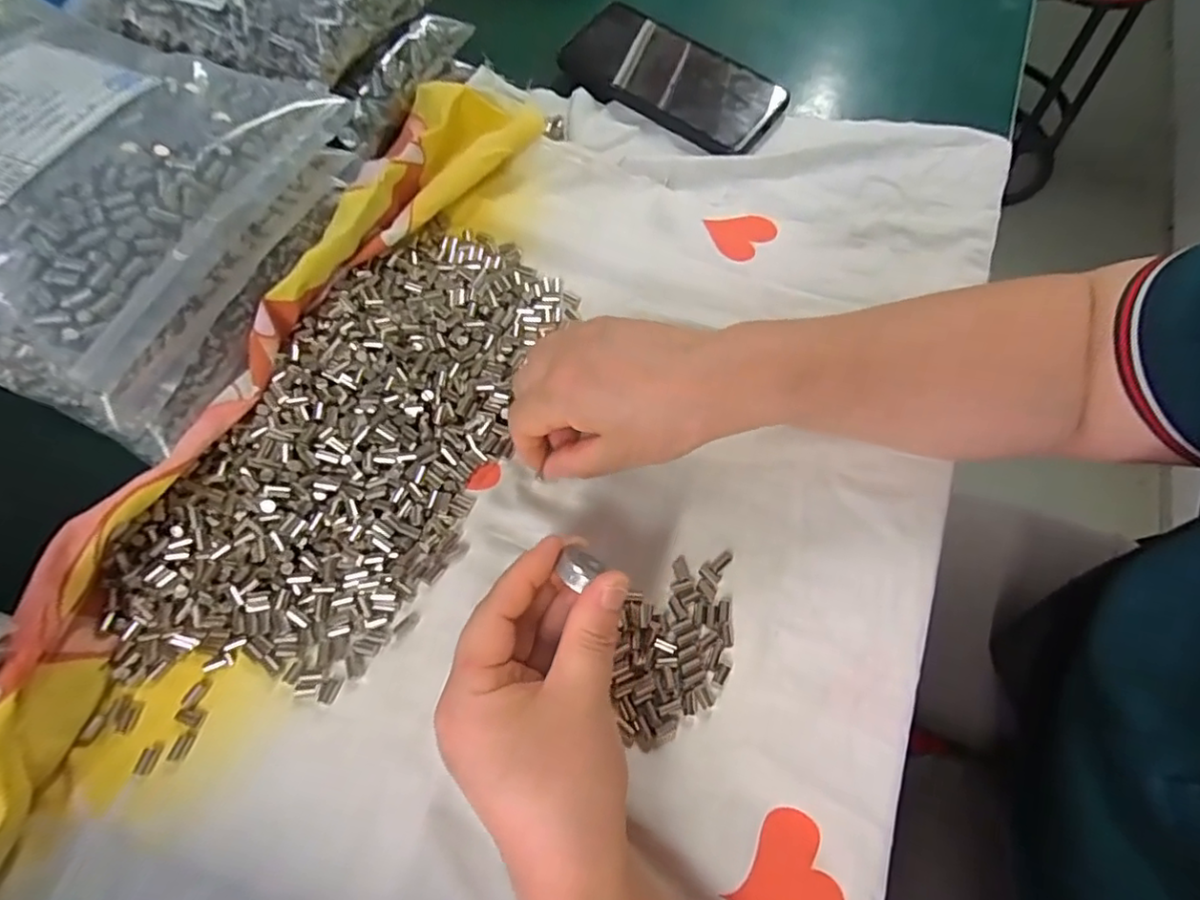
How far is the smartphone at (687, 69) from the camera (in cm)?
45.2
